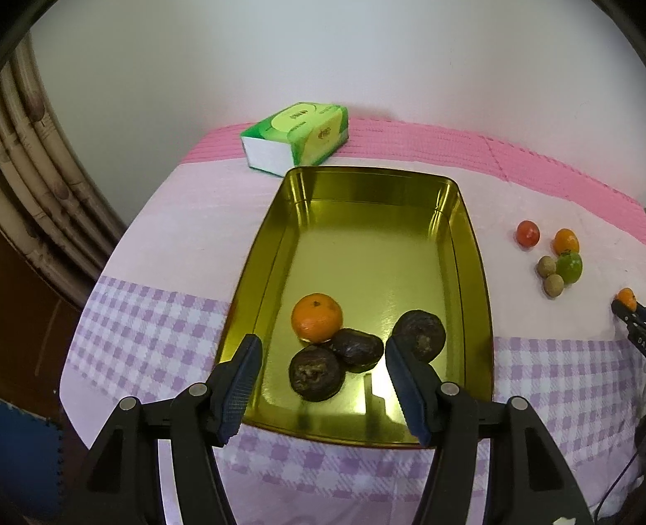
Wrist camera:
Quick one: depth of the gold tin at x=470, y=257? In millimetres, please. Approx. 186 millimetres
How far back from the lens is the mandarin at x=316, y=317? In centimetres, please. Approx. 17.6 centimetres
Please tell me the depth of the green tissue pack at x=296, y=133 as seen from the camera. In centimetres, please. Approx. 28.3 centimetres
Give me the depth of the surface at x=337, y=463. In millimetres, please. Approx. 138 millimetres
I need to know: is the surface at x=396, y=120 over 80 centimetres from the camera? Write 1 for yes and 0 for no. 0
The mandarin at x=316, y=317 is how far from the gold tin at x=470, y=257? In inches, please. Approx. 5.3 inches
